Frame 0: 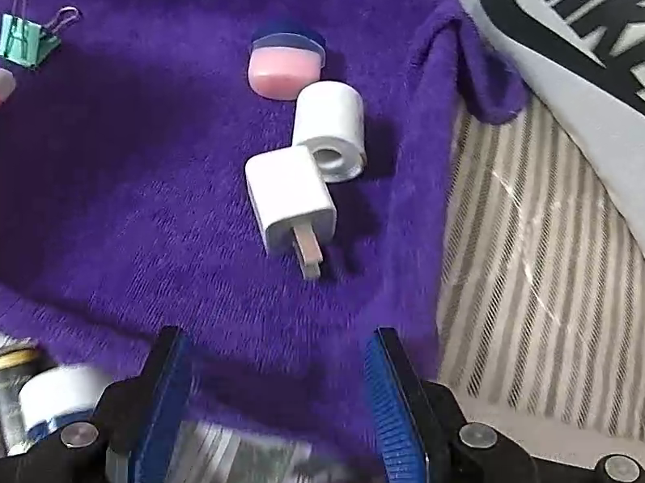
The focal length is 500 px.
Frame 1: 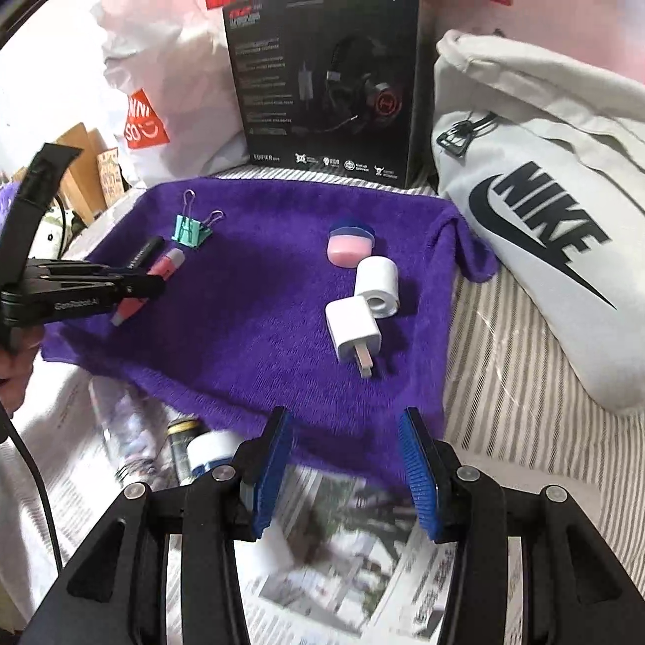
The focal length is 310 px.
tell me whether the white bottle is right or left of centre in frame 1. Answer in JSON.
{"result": "left"}

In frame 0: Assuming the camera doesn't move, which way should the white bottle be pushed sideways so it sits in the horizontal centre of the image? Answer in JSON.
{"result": "right"}

